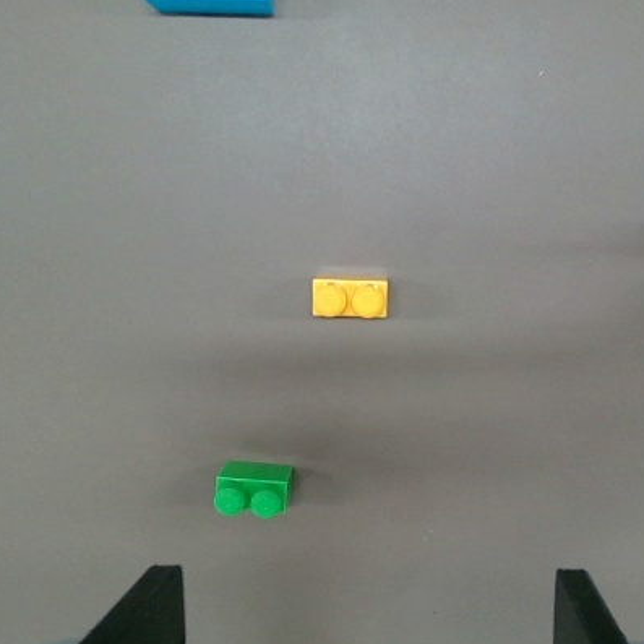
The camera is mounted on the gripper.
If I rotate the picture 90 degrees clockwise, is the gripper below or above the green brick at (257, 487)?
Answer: below
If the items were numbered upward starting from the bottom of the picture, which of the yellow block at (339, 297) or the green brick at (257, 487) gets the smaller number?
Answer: the green brick
